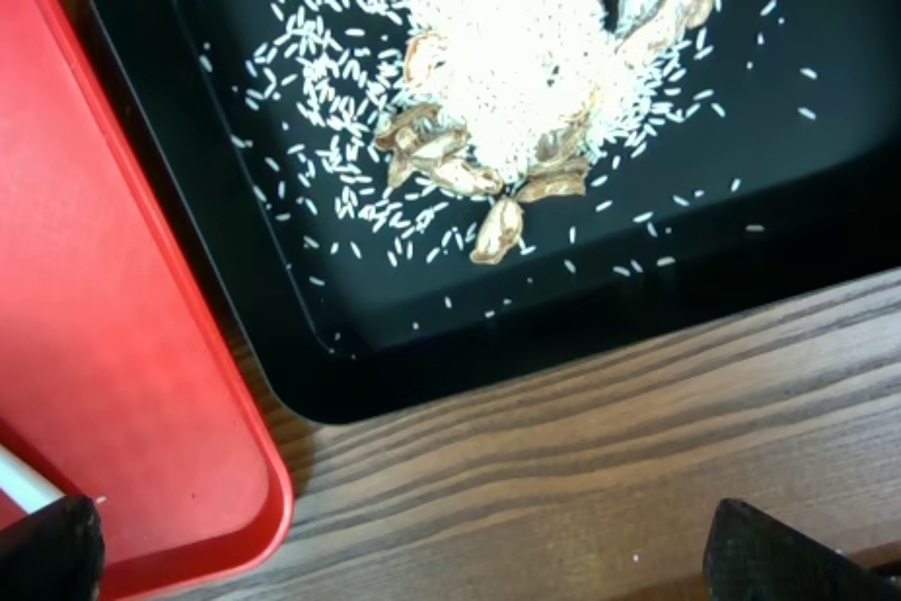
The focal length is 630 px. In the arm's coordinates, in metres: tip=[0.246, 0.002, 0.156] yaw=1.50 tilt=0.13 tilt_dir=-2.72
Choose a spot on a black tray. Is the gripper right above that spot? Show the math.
Black tray: at (886, 183)
Spot straight below the gripper: (430, 257)
Error right in the image ~ 0.164 m
Error up in the image ~ 0.032 m
Image right, in the arm's axes = (cos(yaw), sin(yaw)) = (cos(1.50), sin(1.50)) = (0.071, 0.997)
Image up, in the arm's axes = (-sin(yaw), cos(yaw)) = (-0.997, 0.071)
Move = error right * image right + error up * image up = 0.164 * (0.071, 0.997) + 0.032 * (-0.997, 0.071) = (-0.020, 0.166) m
Goal = tip + move = (0.246, 0.002) + (-0.020, 0.166) = (0.226, 0.168) m
Distance to move = sqrt((-0.020)**2 + 0.166**2) = 0.167 m
Lined up (within 0.02 m)? 0.167 >= 0.02, so no
